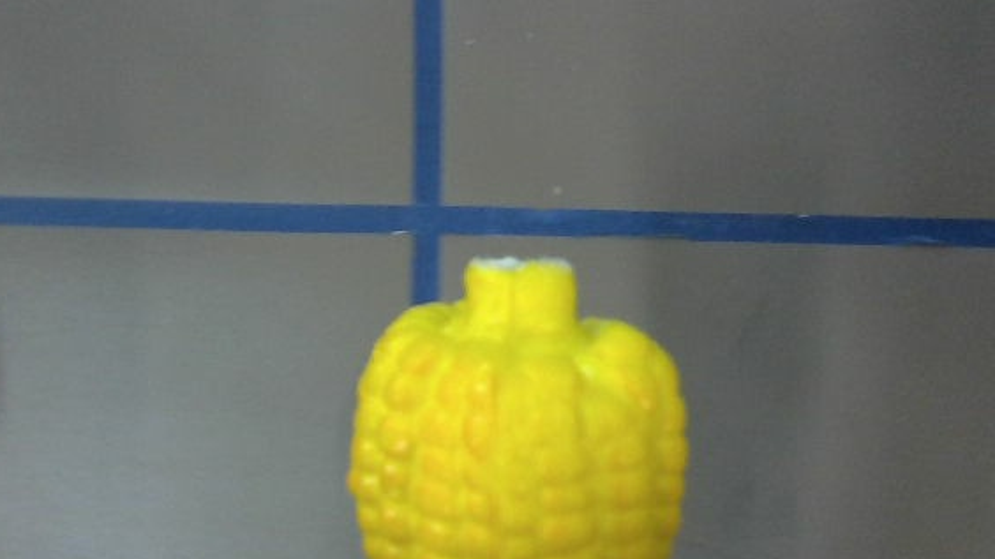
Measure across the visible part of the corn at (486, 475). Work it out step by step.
Real size ≈ 4.8 cm
Endpoints: (350, 475), (681, 475)
Apparent size = 681 − 350 = 331 px
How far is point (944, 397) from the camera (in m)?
0.279
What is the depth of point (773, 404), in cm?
27.9
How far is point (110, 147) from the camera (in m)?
0.279
